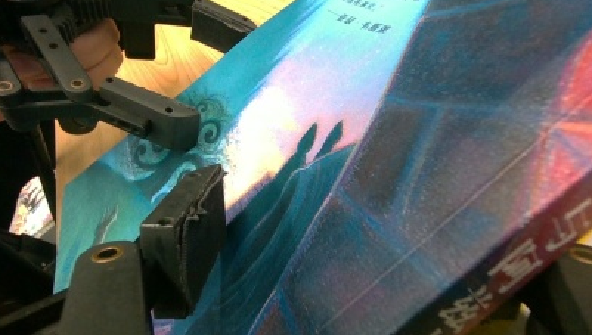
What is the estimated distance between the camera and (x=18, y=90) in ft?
0.38

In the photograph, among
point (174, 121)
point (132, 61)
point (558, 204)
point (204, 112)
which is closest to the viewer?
point (558, 204)

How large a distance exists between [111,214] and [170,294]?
9.5 centimetres

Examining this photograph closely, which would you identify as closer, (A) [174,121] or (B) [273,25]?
(A) [174,121]

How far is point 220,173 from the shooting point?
95 millimetres

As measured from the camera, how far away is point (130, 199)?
0.477 ft

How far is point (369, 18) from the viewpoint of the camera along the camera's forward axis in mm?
129

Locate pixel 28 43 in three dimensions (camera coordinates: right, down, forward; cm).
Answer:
(-11.4, -5.3, 13.6)

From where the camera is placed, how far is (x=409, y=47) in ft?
0.37

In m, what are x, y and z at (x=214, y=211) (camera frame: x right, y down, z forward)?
(-0.022, 0.012, 0.087)

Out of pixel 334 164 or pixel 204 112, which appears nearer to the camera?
pixel 334 164

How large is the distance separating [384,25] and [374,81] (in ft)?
0.09

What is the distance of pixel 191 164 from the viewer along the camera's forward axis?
0.460 feet

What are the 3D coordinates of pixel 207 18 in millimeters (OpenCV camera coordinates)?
(-50, -84, 180)

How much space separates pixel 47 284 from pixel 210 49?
31.3 centimetres

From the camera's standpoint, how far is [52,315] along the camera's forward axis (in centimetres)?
7.0

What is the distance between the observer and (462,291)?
6.9 centimetres

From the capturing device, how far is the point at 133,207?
142mm

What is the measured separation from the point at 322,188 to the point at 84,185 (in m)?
0.13

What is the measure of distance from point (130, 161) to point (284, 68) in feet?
0.29

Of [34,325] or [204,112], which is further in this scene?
[204,112]

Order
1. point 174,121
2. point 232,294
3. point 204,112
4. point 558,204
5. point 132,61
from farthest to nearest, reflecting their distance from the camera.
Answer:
point 132,61, point 204,112, point 174,121, point 232,294, point 558,204

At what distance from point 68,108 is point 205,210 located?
0.293 feet
